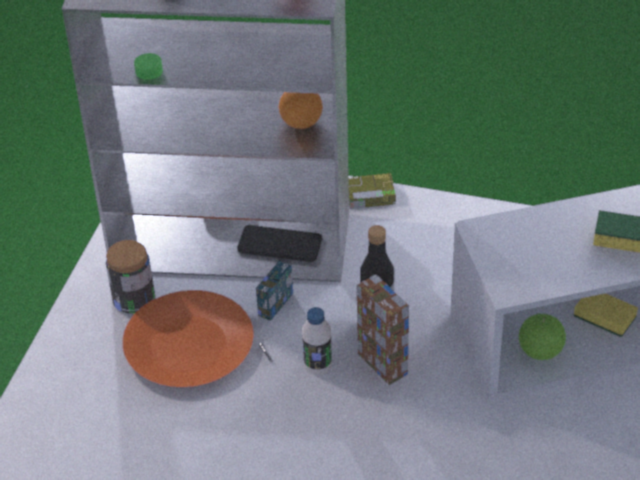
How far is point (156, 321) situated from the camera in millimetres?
2619

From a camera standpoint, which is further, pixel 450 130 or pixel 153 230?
pixel 450 130

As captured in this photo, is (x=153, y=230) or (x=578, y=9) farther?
(x=578, y=9)

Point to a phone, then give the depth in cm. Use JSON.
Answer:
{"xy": [280, 243], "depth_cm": 274.9}

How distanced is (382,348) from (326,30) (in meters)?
0.556

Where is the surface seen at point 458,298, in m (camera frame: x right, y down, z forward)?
(0.242, 0.102, 2.541)

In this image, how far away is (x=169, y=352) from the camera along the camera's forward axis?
2.570m

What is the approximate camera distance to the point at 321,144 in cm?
251.3

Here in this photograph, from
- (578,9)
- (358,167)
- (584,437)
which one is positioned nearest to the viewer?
(584,437)

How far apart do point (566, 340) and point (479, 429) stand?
0.248 meters

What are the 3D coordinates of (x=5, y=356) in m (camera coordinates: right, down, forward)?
(-0.791, 0.293, 3.650)

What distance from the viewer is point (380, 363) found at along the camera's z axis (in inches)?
98.24

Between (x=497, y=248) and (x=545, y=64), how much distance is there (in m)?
2.150

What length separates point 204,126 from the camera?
2558 millimetres

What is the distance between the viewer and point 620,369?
8.219ft

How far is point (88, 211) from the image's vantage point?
4033 millimetres

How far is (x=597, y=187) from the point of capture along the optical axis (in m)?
4.044

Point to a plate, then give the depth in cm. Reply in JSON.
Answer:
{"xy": [187, 338], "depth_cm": 259.3}

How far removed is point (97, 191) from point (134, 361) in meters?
0.312
